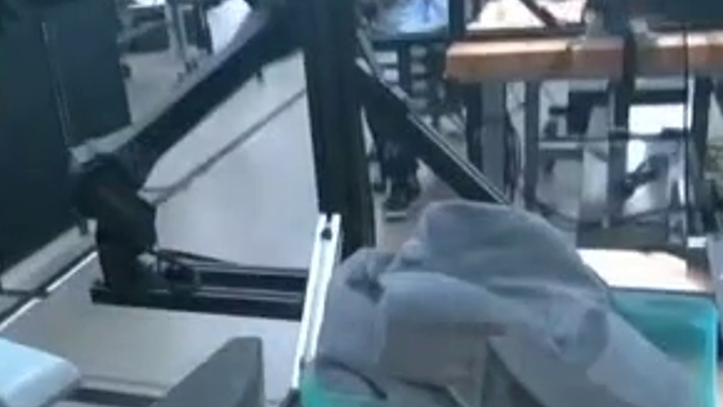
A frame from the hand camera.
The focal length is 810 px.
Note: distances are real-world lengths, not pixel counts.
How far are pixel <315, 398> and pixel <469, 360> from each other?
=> 113 mm
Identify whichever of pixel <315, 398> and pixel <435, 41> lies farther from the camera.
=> pixel <435, 41>
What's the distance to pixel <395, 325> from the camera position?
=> 495 mm
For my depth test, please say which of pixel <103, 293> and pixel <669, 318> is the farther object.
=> pixel <103, 293>
